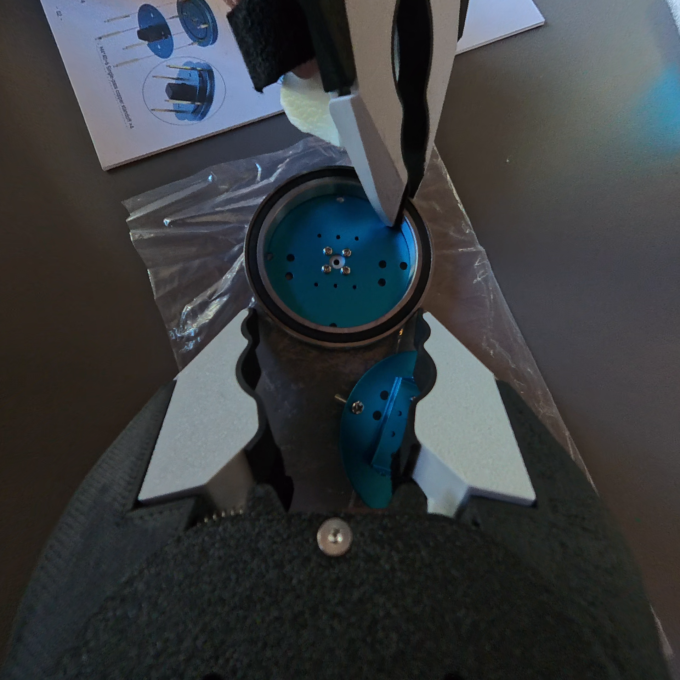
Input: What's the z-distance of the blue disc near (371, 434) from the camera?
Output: 5.1 inches
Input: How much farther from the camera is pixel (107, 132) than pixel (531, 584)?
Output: 4.6 inches
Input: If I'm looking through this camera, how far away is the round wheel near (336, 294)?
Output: 5.9 inches
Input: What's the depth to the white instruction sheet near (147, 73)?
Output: 6.6 inches
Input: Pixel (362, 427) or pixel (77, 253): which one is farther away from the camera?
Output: pixel (77, 253)
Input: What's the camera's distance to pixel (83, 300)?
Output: 5.8 inches
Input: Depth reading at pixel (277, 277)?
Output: 5.9 inches
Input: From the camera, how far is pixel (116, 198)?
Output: 6.2 inches
